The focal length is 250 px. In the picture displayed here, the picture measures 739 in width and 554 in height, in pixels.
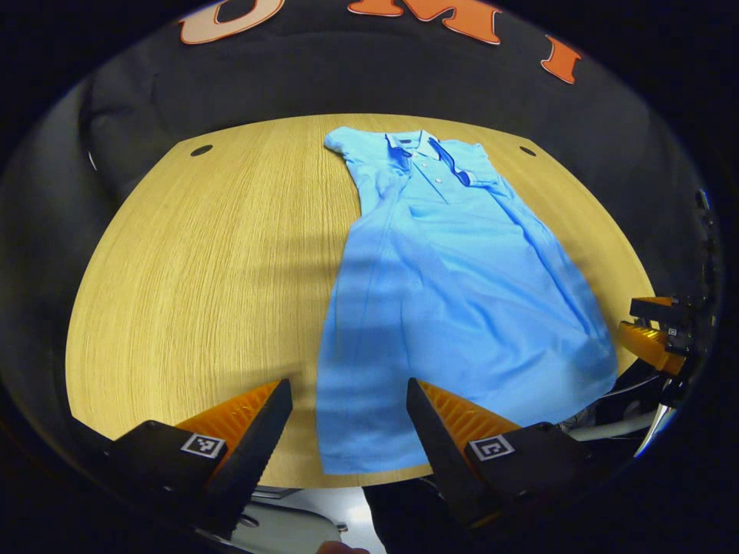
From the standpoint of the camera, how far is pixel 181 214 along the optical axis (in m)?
0.286

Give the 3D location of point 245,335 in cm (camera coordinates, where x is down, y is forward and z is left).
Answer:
(6.4, 21.0, 11.8)

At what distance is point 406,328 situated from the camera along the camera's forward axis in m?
0.216

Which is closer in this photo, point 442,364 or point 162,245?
point 442,364

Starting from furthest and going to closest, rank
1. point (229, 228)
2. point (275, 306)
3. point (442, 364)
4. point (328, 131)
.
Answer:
point (328, 131)
point (229, 228)
point (275, 306)
point (442, 364)

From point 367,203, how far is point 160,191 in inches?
15.74

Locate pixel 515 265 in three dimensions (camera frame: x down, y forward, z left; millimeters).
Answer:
(-18, 272, -184)

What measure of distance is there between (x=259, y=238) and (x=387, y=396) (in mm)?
241

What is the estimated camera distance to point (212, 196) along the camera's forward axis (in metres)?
0.309

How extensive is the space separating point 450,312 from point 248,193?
12.82 inches

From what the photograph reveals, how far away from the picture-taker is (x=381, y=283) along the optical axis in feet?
0.779

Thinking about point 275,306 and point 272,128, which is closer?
point 275,306

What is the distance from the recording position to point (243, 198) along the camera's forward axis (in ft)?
1.013

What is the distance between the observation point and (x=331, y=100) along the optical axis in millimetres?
455

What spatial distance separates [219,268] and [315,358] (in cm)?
16.1

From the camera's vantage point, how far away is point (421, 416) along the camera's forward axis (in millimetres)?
112

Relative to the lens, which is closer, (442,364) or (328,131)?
(442,364)

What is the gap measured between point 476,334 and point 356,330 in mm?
117

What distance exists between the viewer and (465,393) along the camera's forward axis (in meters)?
0.187

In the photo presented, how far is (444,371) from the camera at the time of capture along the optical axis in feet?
0.649

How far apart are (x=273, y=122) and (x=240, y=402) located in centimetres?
66.1

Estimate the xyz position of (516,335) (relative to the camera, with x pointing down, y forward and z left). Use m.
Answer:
(0.067, 0.214, -0.152)

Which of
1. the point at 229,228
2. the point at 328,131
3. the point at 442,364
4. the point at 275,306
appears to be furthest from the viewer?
the point at 328,131
